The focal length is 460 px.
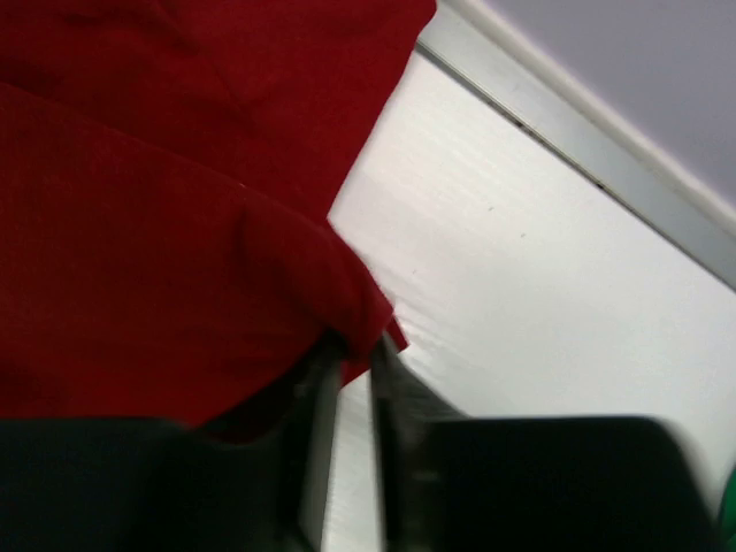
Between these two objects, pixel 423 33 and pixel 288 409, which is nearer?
pixel 288 409

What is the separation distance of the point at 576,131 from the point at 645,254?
0.067m

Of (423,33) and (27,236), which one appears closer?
(27,236)

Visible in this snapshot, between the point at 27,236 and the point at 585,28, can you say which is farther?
the point at 585,28

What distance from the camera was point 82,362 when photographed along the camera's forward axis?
14.5 cm

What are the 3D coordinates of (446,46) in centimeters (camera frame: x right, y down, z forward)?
(3.2, -9.6, 18.7)

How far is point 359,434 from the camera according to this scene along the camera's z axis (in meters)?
0.185

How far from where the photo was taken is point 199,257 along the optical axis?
0.150 m

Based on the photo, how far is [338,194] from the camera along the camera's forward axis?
6.95 inches

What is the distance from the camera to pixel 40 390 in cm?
14.4

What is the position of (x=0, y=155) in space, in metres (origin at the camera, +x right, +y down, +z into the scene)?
(-0.113, -0.038, 0.137)

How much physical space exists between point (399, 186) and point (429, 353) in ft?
0.230

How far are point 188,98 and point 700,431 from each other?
0.276 metres

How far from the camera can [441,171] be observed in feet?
0.616

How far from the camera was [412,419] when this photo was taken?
3.01 inches

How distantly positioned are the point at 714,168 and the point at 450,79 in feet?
0.450

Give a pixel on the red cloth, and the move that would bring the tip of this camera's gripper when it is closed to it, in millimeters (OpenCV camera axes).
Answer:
(366, 308), offset (4, -9, 7)

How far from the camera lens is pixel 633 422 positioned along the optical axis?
0.034 metres
